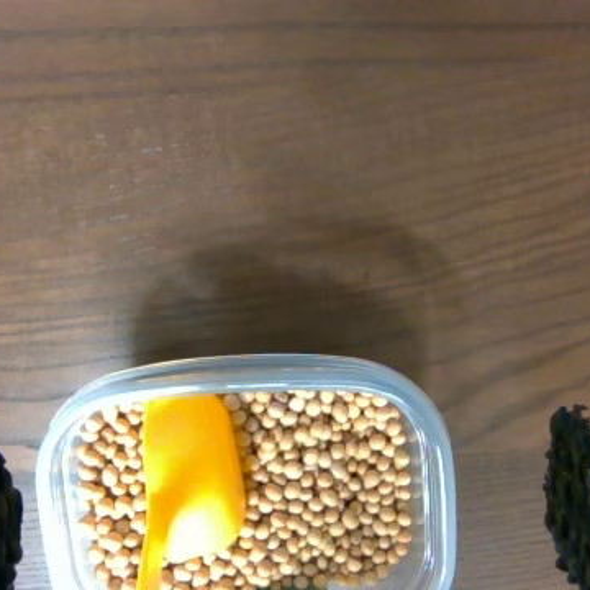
On screen, must the bright yellow scoop at column 192, row 469 move down or up to reach the bowl at column 210, row 376?

up

Please indicate whether the bowl at column 210, row 376 is to the left or right of the robot's gripper in the image.

left

Is your hand currently to the left of the bright yellow scoop at column 192, row 469? (yes/no)

no

